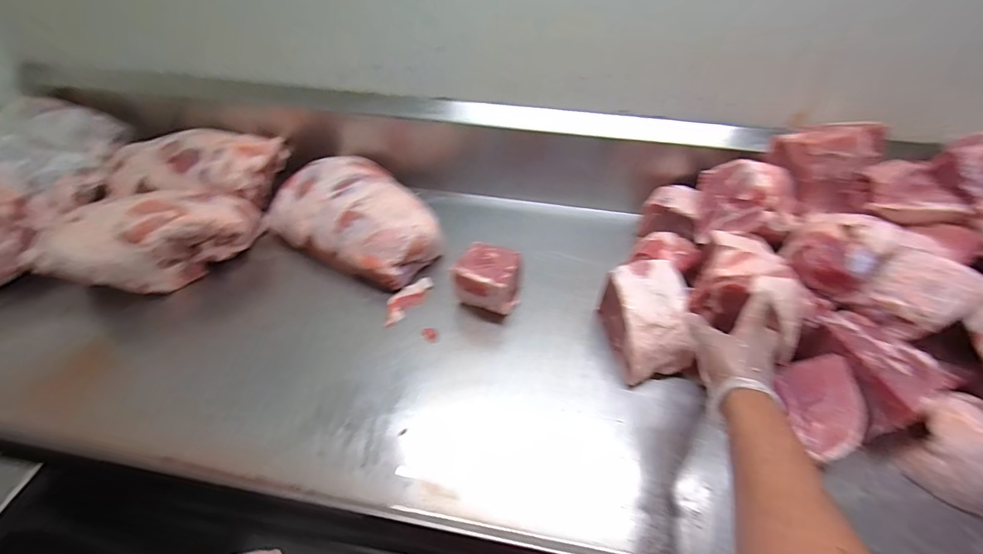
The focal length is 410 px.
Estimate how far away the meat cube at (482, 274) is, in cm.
72.0
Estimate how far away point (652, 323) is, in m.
0.593
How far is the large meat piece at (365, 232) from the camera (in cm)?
80.8
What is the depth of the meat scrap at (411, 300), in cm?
73.9
